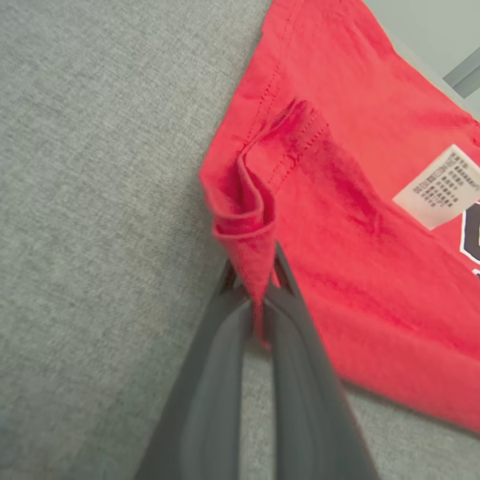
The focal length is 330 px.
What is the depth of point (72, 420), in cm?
7.9
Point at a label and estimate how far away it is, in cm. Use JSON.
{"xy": [444, 187], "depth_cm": 13.4}
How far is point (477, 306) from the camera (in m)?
0.147
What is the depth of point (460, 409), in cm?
12.7
